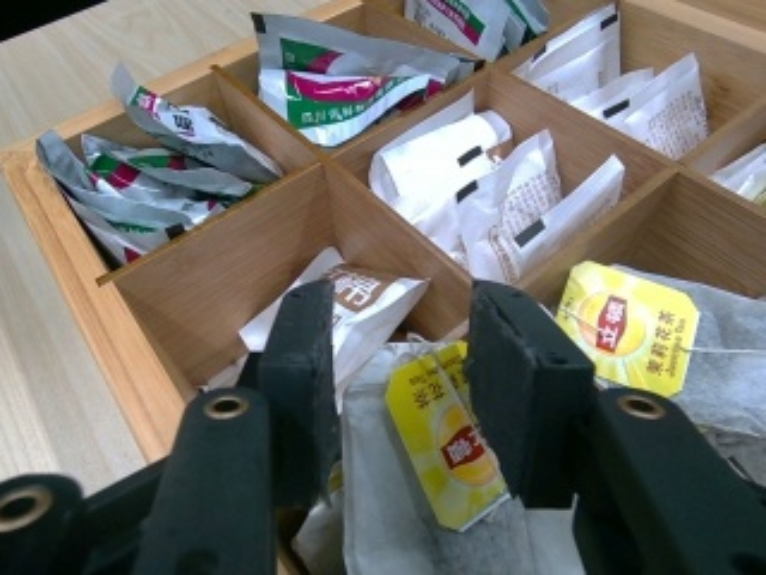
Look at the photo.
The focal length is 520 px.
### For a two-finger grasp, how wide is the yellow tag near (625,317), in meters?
0.031 meters

